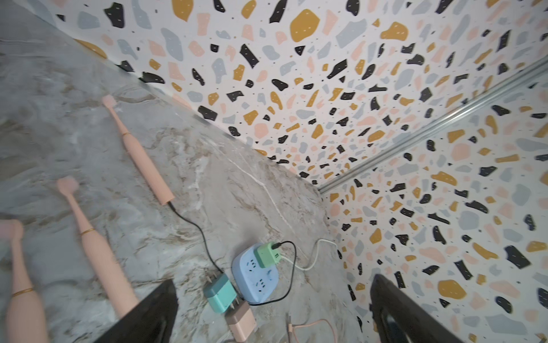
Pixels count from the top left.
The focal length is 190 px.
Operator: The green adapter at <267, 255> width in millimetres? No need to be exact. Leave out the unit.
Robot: 50
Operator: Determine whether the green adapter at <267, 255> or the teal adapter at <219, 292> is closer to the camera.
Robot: teal adapter
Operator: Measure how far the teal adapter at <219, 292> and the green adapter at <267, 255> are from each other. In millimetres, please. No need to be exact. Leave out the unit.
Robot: 111
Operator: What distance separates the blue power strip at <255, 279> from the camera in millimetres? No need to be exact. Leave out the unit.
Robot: 393
